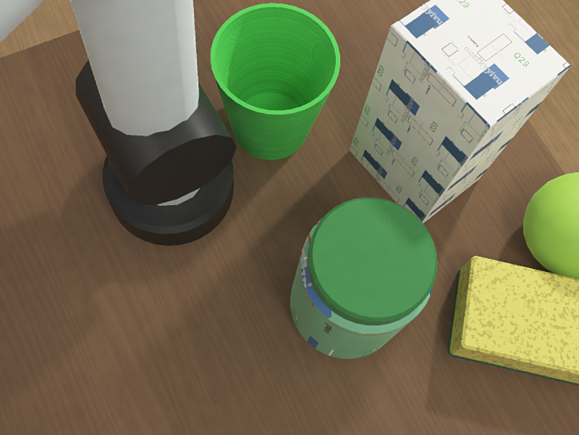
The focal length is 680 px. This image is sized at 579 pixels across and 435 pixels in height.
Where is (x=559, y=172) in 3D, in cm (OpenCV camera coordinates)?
(22.1, -3.7, 55.8)

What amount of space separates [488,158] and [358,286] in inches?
6.29

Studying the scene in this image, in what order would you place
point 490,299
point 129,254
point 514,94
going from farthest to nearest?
1. point 129,254
2. point 490,299
3. point 514,94

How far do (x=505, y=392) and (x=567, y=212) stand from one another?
13.7 cm

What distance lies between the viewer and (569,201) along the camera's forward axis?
1.557 ft

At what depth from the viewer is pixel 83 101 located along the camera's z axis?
418mm

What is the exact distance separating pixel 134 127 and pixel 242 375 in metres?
0.20

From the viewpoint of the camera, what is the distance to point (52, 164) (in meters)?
0.53

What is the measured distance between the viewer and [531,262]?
529 millimetres

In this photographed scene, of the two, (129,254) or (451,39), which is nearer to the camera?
(451,39)

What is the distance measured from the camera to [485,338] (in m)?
0.47

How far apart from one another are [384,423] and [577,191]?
211 mm

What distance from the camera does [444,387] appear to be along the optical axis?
1.611ft

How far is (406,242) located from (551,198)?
0.485ft

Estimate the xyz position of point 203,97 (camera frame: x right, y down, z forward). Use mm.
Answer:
(-52, -73, 413)

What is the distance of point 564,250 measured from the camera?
475 mm

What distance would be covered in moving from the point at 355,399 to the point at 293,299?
0.281 ft

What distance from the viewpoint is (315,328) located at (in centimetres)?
44.1

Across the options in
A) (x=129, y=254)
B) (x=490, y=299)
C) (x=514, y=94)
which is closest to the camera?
(x=514, y=94)

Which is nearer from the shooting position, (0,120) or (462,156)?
(462,156)

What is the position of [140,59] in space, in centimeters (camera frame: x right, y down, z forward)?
(-7.0, -7.4, 31.9)

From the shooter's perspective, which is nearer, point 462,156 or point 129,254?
point 462,156

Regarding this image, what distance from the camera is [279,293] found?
0.51 m
